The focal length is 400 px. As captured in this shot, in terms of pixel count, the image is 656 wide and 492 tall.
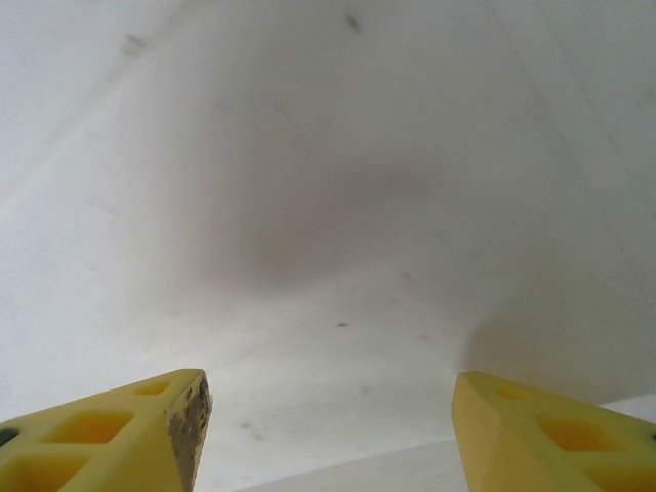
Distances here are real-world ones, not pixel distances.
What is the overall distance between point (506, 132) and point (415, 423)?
0.084m

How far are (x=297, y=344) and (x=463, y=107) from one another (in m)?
0.078

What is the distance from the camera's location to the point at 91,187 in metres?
0.122

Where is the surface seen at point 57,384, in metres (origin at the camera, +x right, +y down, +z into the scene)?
(-0.106, 0.055, 0.157)

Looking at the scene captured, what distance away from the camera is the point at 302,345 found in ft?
0.392

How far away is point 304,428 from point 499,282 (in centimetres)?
7.7

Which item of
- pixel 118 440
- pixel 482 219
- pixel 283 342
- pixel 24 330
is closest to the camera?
pixel 118 440

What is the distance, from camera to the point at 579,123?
8.3 cm

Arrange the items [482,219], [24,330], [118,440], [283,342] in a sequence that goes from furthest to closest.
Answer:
1. [24,330]
2. [283,342]
3. [482,219]
4. [118,440]

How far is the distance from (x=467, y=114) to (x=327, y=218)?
41mm

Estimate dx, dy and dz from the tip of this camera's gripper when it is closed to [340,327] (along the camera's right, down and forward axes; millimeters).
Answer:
(3, -11, 20)

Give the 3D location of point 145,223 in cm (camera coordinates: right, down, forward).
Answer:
(-5.5, -0.7, 12.1)

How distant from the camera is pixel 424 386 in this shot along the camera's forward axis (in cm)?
11.3

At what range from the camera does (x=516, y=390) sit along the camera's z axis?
80 mm

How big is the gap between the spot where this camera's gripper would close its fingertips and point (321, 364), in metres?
0.026

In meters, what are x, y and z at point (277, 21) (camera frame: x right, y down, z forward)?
(-0.011, -0.052, 0.092)

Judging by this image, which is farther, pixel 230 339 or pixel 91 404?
pixel 230 339

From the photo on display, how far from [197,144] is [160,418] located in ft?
0.227

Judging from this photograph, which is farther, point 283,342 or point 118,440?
point 283,342

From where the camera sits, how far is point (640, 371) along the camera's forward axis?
0.096 metres

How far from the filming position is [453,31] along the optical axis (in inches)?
3.29

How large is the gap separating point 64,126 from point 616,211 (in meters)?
0.146

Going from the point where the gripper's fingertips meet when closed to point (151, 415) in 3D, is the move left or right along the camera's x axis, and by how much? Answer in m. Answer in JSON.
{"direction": "left", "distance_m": 0.032}

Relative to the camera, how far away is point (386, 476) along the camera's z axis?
12.7cm

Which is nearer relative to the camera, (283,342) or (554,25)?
(554,25)

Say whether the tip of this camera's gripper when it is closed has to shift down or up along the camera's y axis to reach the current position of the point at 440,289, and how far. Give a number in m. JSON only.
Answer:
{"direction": "up", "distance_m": 0.023}

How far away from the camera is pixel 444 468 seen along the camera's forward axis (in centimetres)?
12.0
